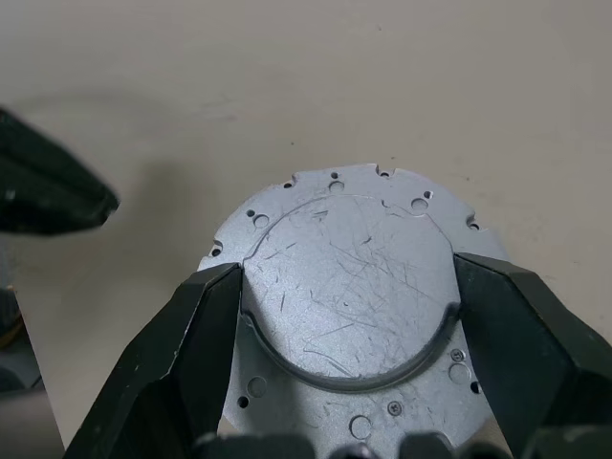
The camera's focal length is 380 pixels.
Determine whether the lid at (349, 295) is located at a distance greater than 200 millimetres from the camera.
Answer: no
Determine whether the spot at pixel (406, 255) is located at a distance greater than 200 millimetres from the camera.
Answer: no
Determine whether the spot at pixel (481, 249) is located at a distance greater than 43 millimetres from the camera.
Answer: yes
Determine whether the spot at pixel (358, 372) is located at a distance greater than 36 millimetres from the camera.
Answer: yes
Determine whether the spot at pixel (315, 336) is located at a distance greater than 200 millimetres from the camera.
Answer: no
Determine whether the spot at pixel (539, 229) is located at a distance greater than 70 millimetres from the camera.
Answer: yes
